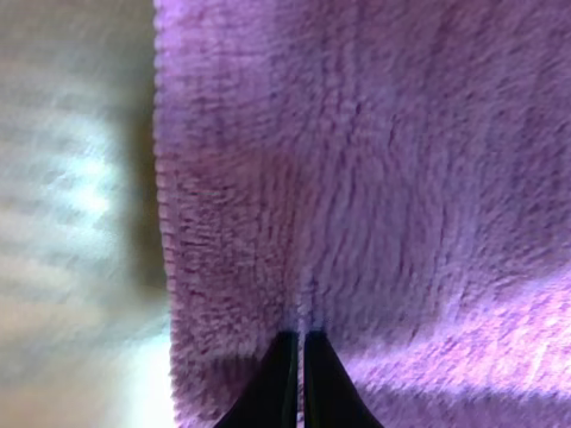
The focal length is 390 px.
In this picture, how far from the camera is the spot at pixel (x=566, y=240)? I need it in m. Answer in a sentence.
From where the picture was taken, the spot at pixel (x=566, y=240) is about 0.09 m away.
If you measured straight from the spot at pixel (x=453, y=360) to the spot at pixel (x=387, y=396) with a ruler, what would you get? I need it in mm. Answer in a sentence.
The segment joining the spot at pixel (x=453, y=360) and the spot at pixel (x=387, y=396) has a length of 21 mm.
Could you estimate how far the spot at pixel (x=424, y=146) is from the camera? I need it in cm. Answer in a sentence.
The z-distance from the camera to the spot at pixel (x=424, y=146) is 8 cm.
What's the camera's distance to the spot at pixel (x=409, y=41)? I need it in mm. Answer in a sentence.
The spot at pixel (x=409, y=41) has a depth from the camera of 70 mm.
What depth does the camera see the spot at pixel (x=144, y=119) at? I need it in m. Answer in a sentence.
The spot at pixel (x=144, y=119) lies at roughly 0.07 m from the camera.
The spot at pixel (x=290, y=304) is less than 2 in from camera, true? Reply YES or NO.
NO
